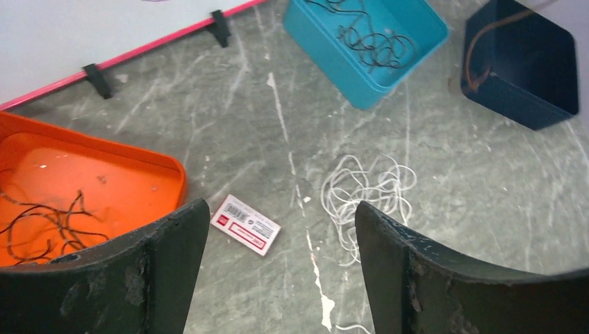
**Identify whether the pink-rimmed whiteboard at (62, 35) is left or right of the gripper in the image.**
left

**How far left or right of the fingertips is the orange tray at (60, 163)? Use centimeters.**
left 23.5cm

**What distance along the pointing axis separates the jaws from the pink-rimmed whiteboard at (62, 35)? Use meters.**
about 0.202m

